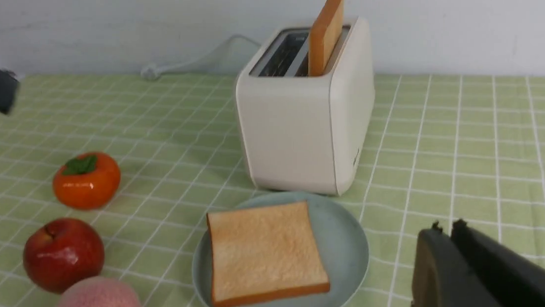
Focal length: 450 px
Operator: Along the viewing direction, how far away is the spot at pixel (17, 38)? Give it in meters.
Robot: 1.109
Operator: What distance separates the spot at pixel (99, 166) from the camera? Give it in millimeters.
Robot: 588
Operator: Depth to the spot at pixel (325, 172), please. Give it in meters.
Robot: 0.504
